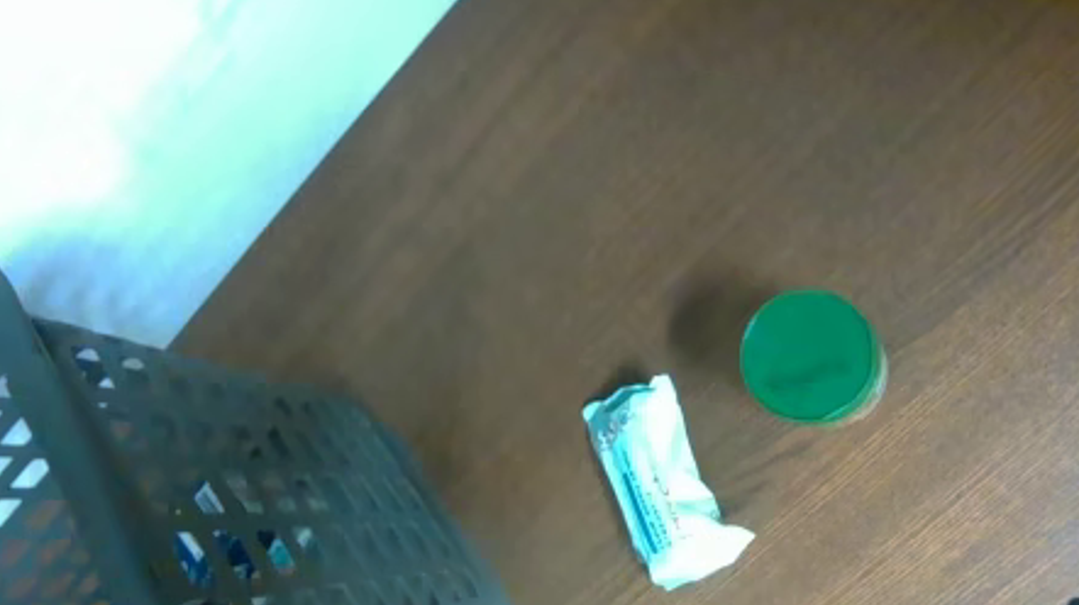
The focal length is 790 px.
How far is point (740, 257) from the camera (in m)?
0.496
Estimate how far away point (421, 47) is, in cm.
60.7
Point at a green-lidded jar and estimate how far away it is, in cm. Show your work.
Pixel: (811, 354)
Edges: (740, 357), (884, 357)
Size in pixels = 884 - 740 = 144 px
Physical size: about 7.0 cm
Depth = focal length * physical size / size in pixels = 790 * 7.0 / 144 = 38.4 cm
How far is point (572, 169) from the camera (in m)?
0.547
